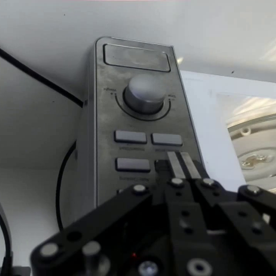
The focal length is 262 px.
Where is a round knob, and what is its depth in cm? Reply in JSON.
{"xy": [144, 94], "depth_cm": 19.6}
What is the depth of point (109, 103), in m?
0.198
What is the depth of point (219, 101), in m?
0.288
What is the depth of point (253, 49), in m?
0.286
